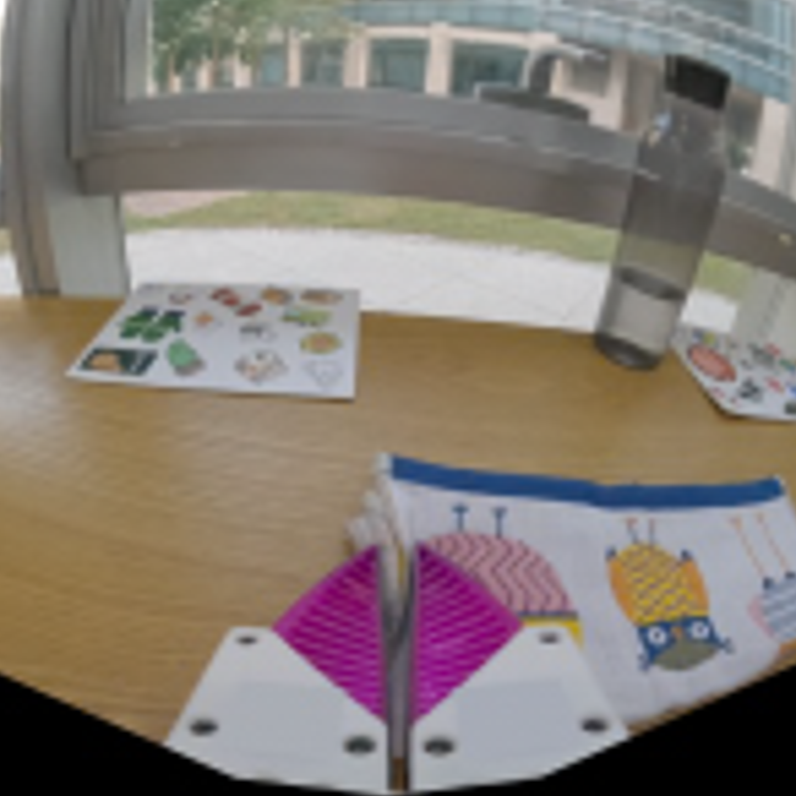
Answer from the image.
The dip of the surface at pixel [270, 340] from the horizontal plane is 0 degrees.
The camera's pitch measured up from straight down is 52 degrees.
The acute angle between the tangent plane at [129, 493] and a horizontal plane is 0 degrees.
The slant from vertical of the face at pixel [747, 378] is 89 degrees.
